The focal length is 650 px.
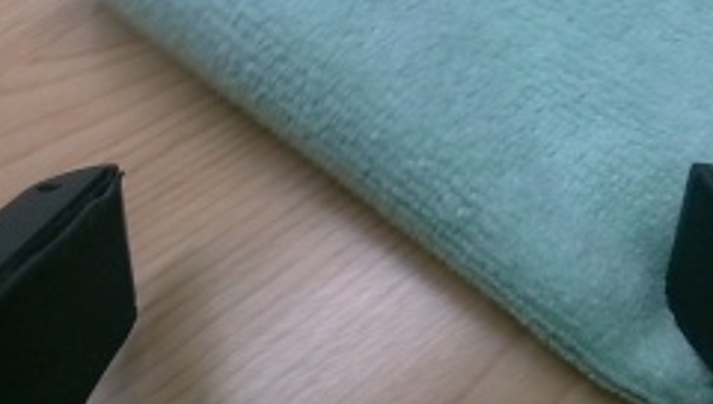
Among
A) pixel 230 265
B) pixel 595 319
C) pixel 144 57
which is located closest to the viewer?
pixel 595 319

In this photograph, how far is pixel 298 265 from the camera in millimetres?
109

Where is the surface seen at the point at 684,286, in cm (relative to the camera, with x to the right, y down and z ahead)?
(4.5, 1.2, 8.7)

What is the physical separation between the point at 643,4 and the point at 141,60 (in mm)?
95

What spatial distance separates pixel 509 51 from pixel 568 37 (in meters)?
0.012

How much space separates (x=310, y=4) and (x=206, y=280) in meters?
0.048

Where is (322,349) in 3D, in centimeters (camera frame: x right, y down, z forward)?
(-0.5, 2.3, 10.3)

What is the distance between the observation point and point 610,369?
89mm

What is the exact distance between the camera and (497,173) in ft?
0.309

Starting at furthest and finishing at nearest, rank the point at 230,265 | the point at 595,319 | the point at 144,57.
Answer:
the point at 144,57 > the point at 230,265 > the point at 595,319

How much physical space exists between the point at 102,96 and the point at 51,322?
6.5cm

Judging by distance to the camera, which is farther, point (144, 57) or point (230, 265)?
point (144, 57)

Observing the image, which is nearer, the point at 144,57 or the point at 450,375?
the point at 450,375

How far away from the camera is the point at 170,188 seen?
4.60 inches

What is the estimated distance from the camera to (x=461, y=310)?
10.4 centimetres

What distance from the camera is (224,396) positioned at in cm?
10.0

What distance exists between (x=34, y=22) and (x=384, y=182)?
0.292 ft

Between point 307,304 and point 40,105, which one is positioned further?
point 40,105

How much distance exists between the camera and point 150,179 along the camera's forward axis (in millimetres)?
118

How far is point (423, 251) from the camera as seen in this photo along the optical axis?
0.109m

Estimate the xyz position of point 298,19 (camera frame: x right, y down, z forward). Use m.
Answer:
(-0.009, -0.028, 0.101)

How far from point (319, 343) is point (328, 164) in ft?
0.100

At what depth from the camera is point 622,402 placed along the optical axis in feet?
0.304
